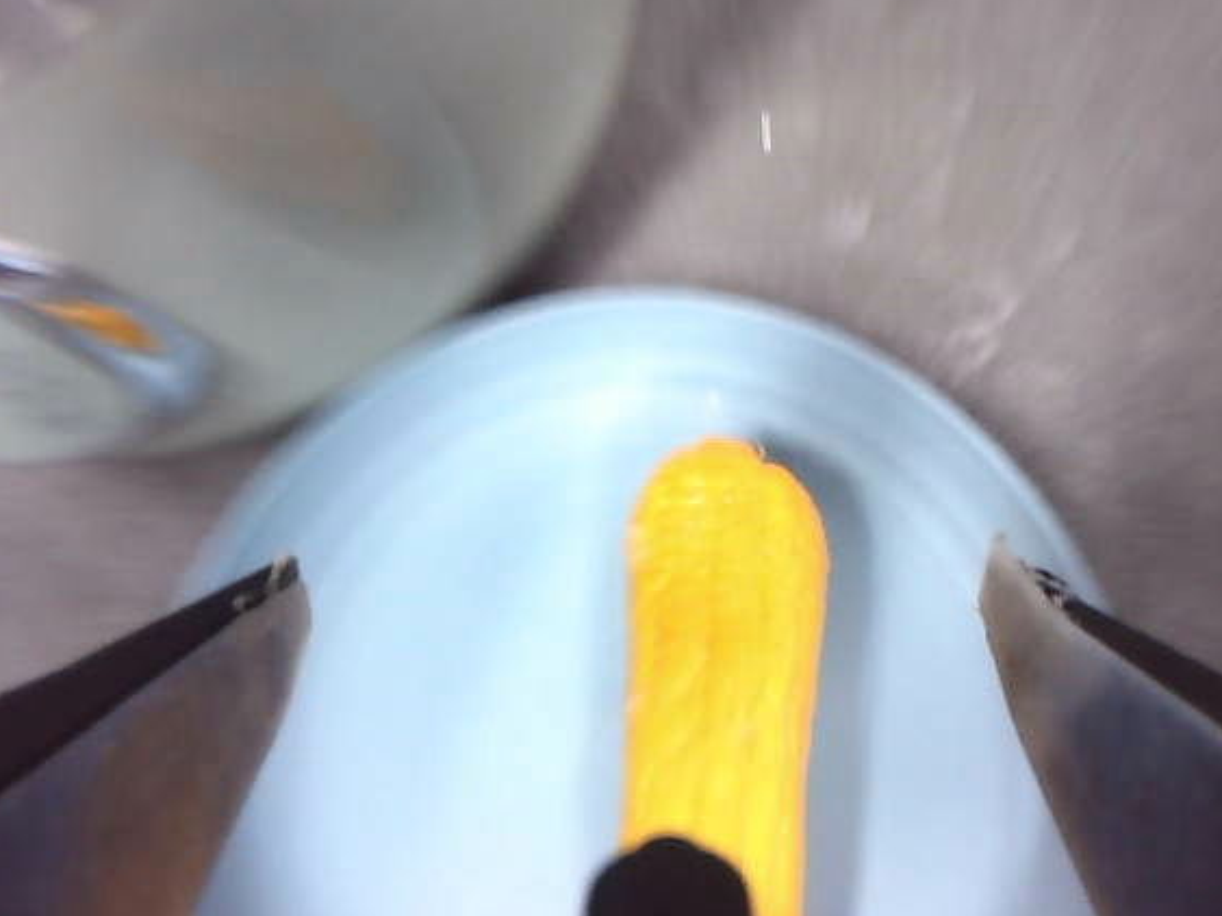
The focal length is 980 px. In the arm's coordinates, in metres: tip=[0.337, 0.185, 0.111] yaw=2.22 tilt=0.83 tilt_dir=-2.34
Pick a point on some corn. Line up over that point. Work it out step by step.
Corn: pixel (723, 637)
Spot straight below the gripper: (700, 664)
Error right in the image ≈ 0.004 m
Error up in the image ≈ 0.006 m
Image right, in the arm's axes = (cos(yaw), sin(yaw)) = (cos(2.22), sin(2.22)) = (-0.605, 0.797)
Image up, in the arm's axes = (-sin(yaw), cos(yaw)) = (-0.797, -0.605)
Move = error right × image right + error up × image up = 0.004 × (-0.605, 0.797) + 0.006 × (-0.797, -0.605) = (-0.007, 0.000) m
Target = tip + move = (0.337, 0.185) + (-0.007, 0.000) = (0.330, 0.185) m
Length of the move = √((-0.007)² + 0.000²) = 0.007 m
Lined up already (within 0.02 m)? 0.007 < 0.02, so yes
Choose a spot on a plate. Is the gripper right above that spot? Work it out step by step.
Plate: pixel (441, 598)
Spot straight below the gripper: (700, 664)
Error right in the image ≈ -0.066 m
Error up in the image ≈ 0.024 m
Image right, in the arm's axes = (cos(yaw), sin(yaw)) = (cos(2.22), sin(2.22)) = (-0.605, 0.797)
Image up, in the arm's axes = (-sin(yaw), cos(yaw)) = (-0.797, -0.605)
Move = error right × image right + error up × image up = -0.066 × (-0.605, 0.797) + 0.024 × (-0.797, -0.605) = (0.021, -0.067) m
Target = tip + move = (0.337, 0.185) + (0.021, -0.067) = (0.358, 0.118) m
Length of the move = √(0.021² + (-0.067)²) = 0.070 m
Lined up (within 0.02 m)? 0.070 ≥ 0.02, so no
